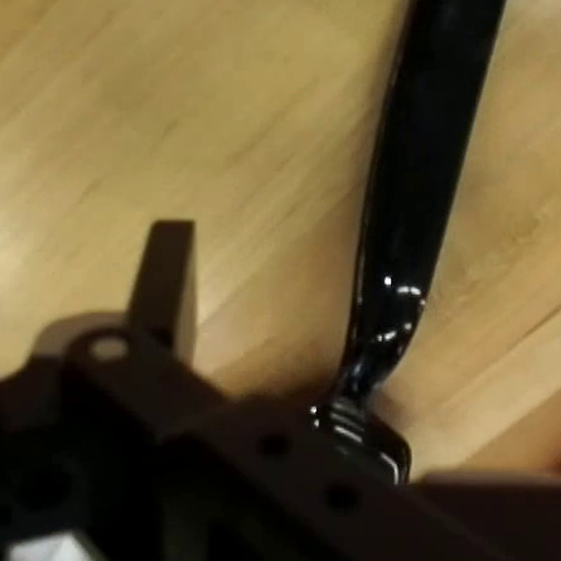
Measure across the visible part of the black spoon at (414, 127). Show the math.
Actual span ≈ 2.1 cm
Endpoints: (380, 120), (470, 140)
Span in the image = √((470 − 380)² + (140 − 120)²) = 92 px
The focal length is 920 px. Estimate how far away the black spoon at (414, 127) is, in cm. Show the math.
Depth = focal length × actual span / span in the image = 920 × 2.1 / 92 = 21.0 cm
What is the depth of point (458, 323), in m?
0.25
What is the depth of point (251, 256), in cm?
22.9
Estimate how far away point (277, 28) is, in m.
0.20
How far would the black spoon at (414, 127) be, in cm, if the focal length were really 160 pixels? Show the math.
Depth = focal length × actual span / span in the image = 160 × 2.1 / 92 = 3.7 cm
